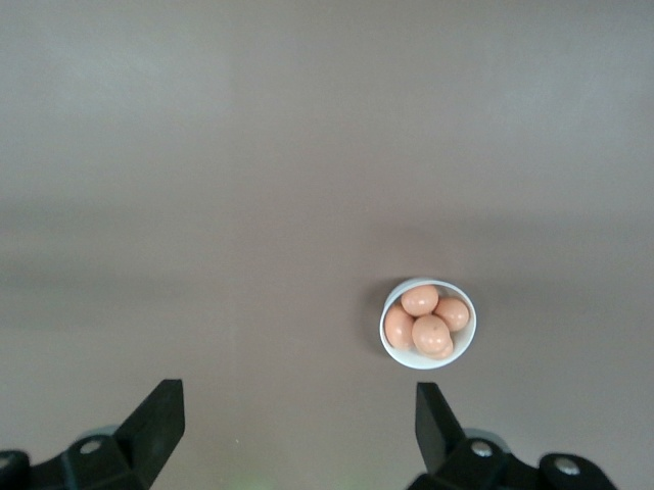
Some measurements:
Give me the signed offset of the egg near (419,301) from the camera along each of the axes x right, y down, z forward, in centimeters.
[10.7, 6.6, 47.1]

